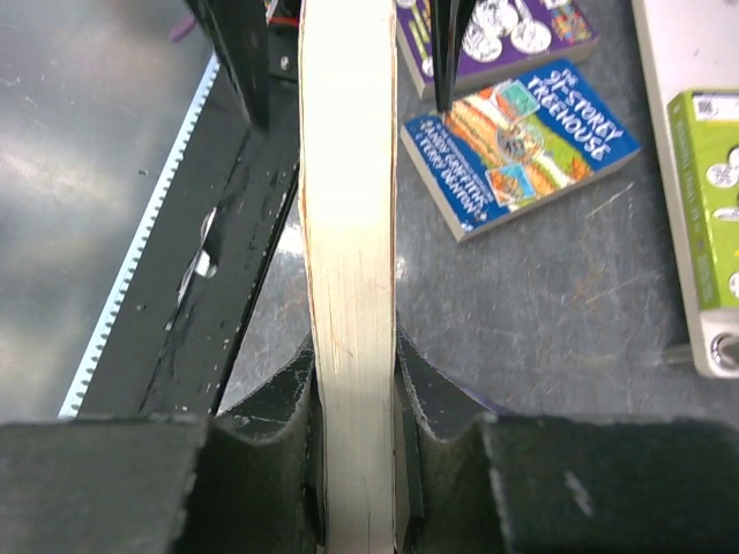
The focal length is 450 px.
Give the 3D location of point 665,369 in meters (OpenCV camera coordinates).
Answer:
(0.285, 0.088, 0.427)

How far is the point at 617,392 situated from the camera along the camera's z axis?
1.378 feet

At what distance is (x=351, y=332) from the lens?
98 millimetres

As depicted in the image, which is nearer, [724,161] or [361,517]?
[361,517]

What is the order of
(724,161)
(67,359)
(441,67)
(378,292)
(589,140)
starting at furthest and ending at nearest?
(589,140), (67,359), (724,161), (441,67), (378,292)

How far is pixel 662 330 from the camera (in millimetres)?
435

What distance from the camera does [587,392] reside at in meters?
0.42

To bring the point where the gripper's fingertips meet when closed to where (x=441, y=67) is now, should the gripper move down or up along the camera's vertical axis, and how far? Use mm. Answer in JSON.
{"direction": "up", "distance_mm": 101}

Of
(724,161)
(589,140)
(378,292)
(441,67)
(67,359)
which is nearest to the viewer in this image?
(378,292)

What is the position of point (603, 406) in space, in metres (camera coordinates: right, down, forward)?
(0.219, 0.120, 0.417)

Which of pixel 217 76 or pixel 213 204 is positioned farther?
pixel 217 76

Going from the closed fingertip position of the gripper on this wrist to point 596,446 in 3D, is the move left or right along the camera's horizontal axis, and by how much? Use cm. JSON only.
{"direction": "right", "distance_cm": 1.9}

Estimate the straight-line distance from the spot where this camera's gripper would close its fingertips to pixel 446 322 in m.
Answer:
0.29

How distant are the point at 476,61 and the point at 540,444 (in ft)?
1.67

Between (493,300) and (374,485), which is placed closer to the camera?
(374,485)

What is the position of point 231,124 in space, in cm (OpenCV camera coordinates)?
(-14.1, -16.0, 46.8)

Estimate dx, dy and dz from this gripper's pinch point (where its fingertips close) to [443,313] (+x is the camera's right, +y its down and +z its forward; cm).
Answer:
(7.5, 1.3, 28.3)

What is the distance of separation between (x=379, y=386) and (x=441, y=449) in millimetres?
43

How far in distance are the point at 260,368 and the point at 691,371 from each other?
408 mm

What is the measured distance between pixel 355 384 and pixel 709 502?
0.08 metres

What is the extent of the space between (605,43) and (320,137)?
1.848 feet

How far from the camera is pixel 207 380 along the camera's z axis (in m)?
0.41

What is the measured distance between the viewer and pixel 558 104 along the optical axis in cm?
45.9

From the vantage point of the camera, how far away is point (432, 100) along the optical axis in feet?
1.59

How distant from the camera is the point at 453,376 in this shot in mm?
419

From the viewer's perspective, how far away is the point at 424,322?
0.43 meters

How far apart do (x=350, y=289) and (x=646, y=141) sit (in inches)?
20.30
